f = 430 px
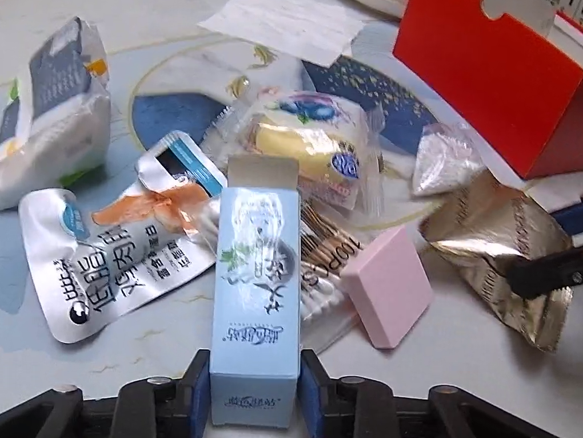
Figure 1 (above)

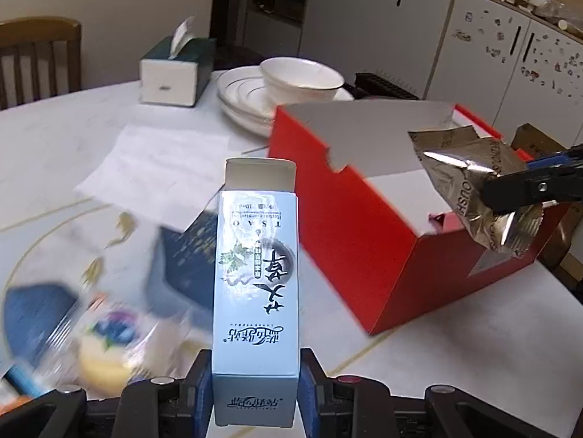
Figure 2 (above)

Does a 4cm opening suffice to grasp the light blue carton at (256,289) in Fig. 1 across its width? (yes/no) yes
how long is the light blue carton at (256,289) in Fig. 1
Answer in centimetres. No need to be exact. About 9cm.
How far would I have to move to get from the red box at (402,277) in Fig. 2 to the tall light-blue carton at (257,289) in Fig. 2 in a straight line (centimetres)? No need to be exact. I get 19cm.
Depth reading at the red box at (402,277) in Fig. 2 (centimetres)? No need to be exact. I'd estimate 30cm.
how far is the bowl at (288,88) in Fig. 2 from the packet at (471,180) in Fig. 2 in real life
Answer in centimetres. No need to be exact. That's roughly 35cm.
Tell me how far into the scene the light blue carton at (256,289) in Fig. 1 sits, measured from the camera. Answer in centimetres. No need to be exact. I'd estimate 14cm.
